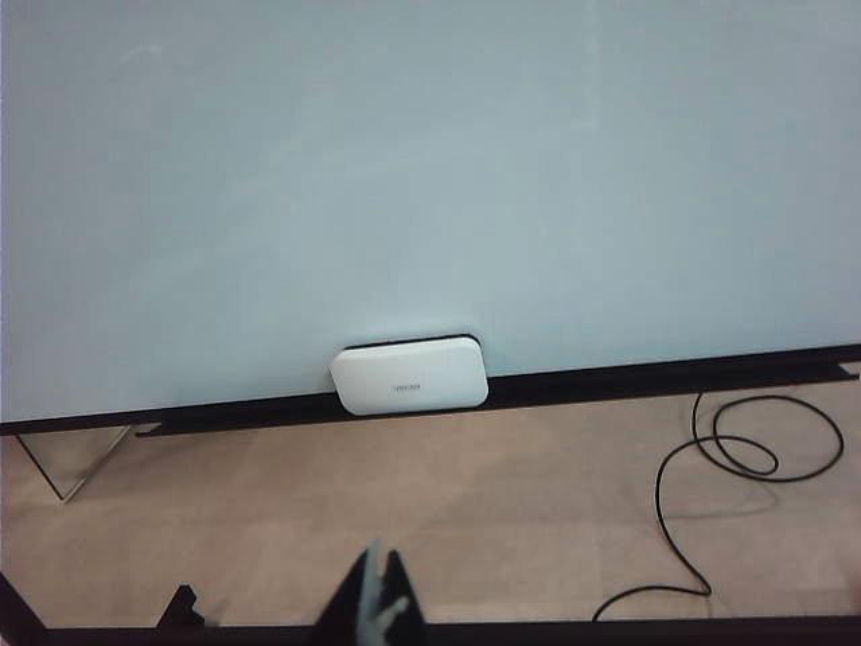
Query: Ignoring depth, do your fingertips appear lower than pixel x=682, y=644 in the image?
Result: No
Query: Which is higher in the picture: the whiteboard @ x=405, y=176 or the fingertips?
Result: The whiteboard @ x=405, y=176
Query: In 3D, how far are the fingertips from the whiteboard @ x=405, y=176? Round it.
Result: Around 15 in
